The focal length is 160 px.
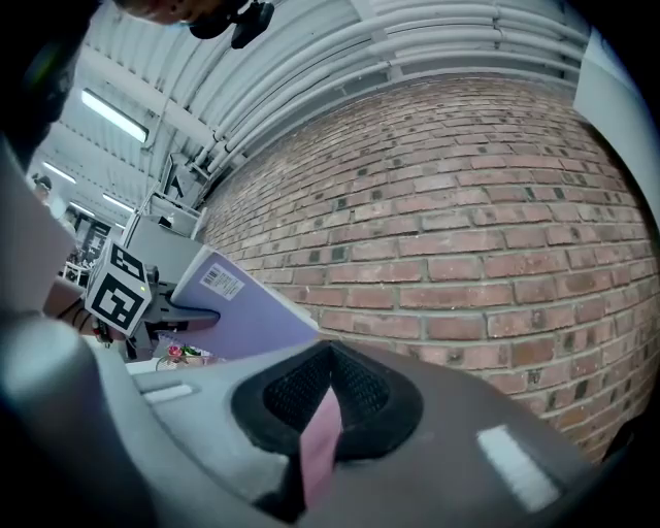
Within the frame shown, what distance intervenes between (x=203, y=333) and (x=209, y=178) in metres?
2.157

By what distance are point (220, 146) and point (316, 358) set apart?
76.98 inches

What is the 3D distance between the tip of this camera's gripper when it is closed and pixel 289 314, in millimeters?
202

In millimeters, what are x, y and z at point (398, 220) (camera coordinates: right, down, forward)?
(172, -110, 364)

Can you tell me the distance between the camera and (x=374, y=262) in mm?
363

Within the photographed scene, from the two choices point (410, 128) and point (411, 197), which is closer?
point (411, 197)

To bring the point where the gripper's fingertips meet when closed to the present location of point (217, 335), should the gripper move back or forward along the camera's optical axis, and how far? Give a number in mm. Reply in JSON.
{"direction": "forward", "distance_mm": 129}

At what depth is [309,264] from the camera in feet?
1.520

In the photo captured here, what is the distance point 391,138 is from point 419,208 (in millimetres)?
349

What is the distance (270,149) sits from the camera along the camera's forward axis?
1105 mm

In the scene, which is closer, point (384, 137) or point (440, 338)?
point (440, 338)

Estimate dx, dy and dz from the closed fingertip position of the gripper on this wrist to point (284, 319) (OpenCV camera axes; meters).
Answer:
(-0.083, 0.055, 0.183)

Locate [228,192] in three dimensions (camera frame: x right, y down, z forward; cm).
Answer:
(-100.2, -70.9, 130.1)

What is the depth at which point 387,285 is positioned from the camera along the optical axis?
0.333m

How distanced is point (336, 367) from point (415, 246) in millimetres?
316

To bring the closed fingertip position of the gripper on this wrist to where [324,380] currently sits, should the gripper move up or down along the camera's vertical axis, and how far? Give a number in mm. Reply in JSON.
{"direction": "down", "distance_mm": 28}

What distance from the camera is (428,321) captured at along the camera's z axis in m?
0.267

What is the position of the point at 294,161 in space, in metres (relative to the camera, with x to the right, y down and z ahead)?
(-0.196, -0.568, 0.760)

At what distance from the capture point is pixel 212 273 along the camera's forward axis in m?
0.201

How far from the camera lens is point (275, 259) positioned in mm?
556

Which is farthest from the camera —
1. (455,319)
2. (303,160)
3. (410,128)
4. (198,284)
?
(303,160)

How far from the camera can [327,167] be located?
1.916 ft

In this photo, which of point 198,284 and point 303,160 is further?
point 303,160

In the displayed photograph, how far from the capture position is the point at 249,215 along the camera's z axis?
817 mm

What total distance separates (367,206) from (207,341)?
495 mm

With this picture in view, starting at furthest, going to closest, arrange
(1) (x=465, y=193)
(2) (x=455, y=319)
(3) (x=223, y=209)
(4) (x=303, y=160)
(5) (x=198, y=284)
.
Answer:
(3) (x=223, y=209)
(4) (x=303, y=160)
(1) (x=465, y=193)
(2) (x=455, y=319)
(5) (x=198, y=284)

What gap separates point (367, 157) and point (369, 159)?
0.017 meters
